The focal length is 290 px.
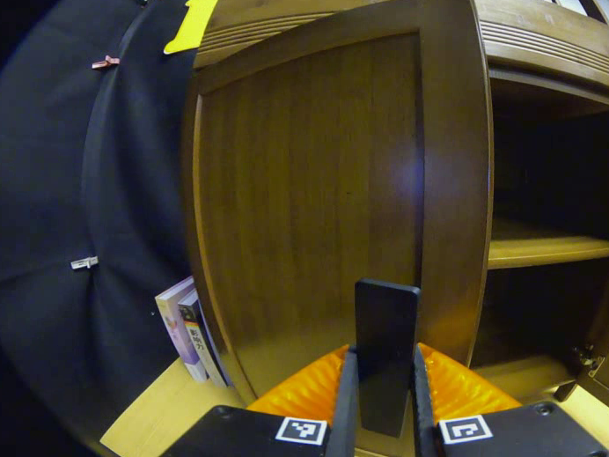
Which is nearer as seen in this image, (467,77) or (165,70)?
(467,77)

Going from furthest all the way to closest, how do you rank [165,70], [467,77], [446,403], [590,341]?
1. [165,70]
2. [590,341]
3. [467,77]
4. [446,403]

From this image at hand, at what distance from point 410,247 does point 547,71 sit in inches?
10.71

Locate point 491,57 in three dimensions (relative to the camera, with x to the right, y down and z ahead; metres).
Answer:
(0.168, -0.194, 0.181)

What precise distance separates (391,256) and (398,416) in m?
0.108

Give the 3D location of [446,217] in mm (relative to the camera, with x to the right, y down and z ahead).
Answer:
(68, -6, 123)

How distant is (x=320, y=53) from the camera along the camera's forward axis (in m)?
0.151

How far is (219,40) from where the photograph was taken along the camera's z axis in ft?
0.784

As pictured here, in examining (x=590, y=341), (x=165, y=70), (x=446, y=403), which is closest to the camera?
(x=446, y=403)

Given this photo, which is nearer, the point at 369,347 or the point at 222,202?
the point at 369,347

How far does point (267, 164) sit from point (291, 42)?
0.105 metres

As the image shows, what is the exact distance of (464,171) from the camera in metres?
0.112

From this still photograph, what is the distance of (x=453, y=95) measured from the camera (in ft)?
0.350

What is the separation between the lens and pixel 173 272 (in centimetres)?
80.7

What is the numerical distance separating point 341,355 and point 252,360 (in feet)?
0.739

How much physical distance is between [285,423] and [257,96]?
223 millimetres

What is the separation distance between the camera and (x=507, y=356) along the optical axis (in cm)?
38.4

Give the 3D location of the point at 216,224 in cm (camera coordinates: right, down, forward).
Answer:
(-8.6, -0.4, 26.4)

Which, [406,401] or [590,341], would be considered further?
[590,341]

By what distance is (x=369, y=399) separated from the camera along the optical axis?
12.3cm

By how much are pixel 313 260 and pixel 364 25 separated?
0.177m

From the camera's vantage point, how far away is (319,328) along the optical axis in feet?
0.684

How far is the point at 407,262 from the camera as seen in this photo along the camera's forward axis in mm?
146
